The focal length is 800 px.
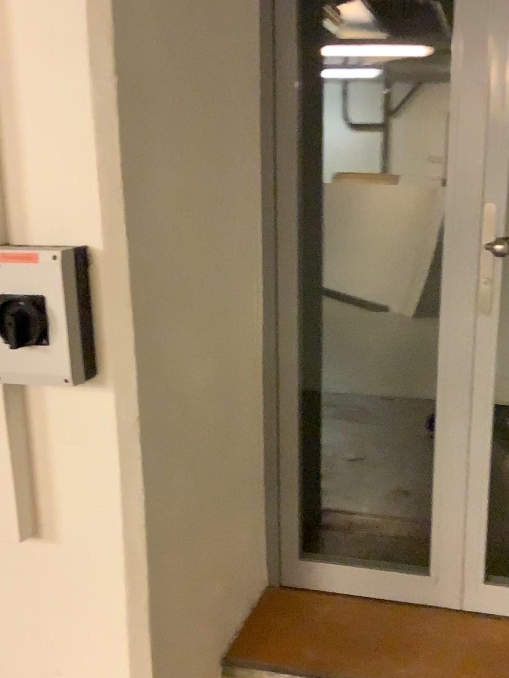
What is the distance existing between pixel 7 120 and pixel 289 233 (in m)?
0.98

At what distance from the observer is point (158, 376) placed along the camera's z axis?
1.60m

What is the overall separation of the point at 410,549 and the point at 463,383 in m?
0.78

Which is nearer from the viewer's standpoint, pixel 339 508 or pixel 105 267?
pixel 105 267

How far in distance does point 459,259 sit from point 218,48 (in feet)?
2.53

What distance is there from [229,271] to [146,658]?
3.03 ft

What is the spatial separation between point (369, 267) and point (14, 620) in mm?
2990

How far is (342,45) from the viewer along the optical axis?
13.5ft

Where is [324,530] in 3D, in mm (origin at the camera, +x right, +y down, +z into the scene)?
(246, 682, 2805)

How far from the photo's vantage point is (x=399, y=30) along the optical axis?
4004 millimetres

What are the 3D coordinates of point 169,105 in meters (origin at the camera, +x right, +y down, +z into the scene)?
(-0.17, -0.46, 1.60)

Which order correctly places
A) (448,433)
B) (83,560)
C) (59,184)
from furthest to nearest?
(448,433) > (83,560) > (59,184)

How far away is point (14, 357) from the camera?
1399mm

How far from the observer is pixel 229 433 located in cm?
206

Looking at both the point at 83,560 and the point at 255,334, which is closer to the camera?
the point at 83,560

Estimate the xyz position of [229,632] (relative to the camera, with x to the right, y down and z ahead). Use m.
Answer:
(-0.07, 0.79, 2.13)

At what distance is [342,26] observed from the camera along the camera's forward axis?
4.08 m

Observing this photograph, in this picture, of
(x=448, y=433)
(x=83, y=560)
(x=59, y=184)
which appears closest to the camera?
(x=59, y=184)

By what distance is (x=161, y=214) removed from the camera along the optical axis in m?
1.59

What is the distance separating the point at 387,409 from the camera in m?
4.06

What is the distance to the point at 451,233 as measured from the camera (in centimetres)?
201

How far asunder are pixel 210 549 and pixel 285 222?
3.00 feet
